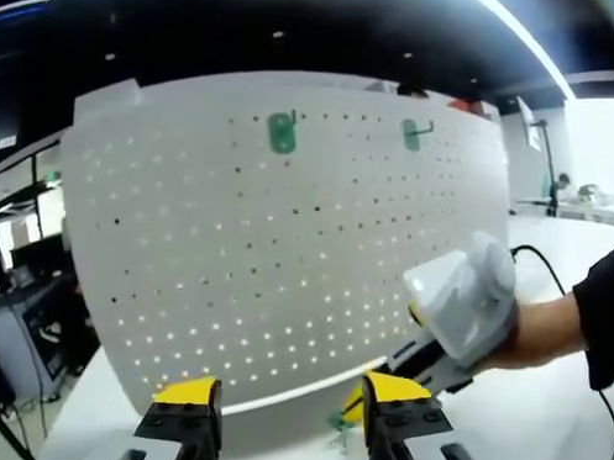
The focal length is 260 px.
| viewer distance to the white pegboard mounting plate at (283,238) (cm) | 27 |
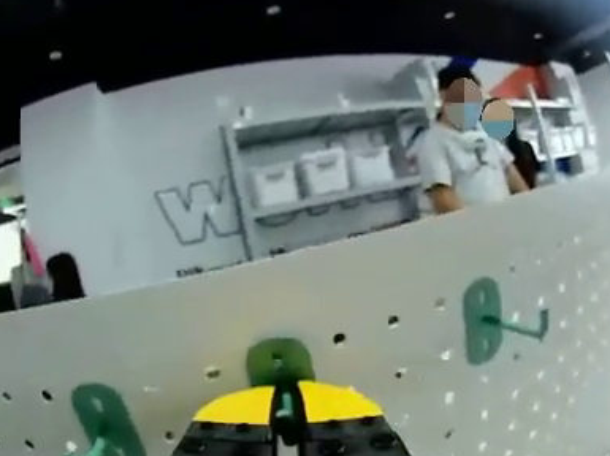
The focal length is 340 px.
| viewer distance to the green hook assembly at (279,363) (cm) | 12 |
